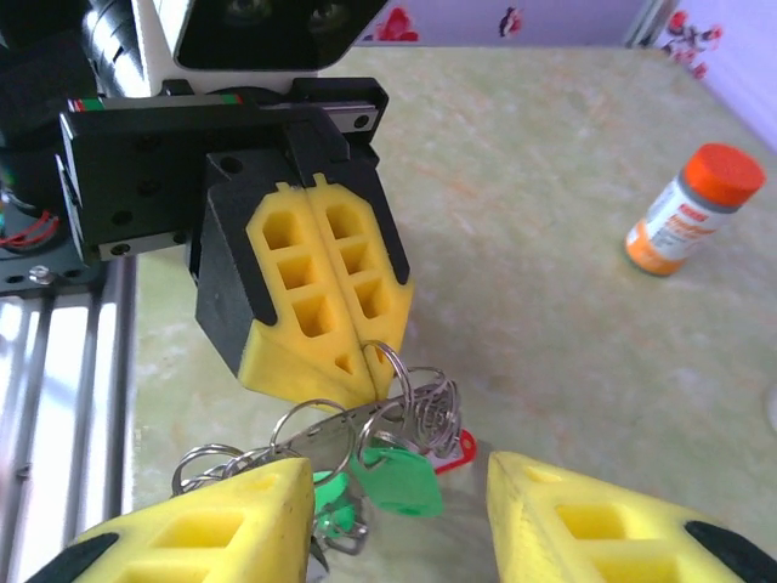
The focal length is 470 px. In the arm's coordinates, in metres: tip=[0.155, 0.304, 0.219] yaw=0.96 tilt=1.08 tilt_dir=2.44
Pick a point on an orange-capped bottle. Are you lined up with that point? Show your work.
Orange-capped bottle: pixel (721, 176)
Where the gripper would land, going straight down: below the picture
Gap right in the picture ≈ 0.257 m
Gap up in the picture ≈ 0.243 m
Picture right, in the arm's axes = (cos(yaw), sin(yaw)) = (cos(0.96), sin(0.96)) = (0.574, 0.819)
Picture up, in the arm's axes = (-sin(yaw), cos(yaw)) = (-0.819, 0.574)
Move = gap right × picture right + gap up × picture up = 0.257 × (0.574, 0.819) + 0.243 × (-0.819, 0.574) = (-0.051, 0.350) m
New position = tip + move = (0.155, 0.304) + (-0.051, 0.350) = (0.104, 0.654) m
Length of the move = √((-0.051)² + 0.350²) = 0.354 m
Lined up (within 0.02 m)? 0.354 ≥ 0.02, so no
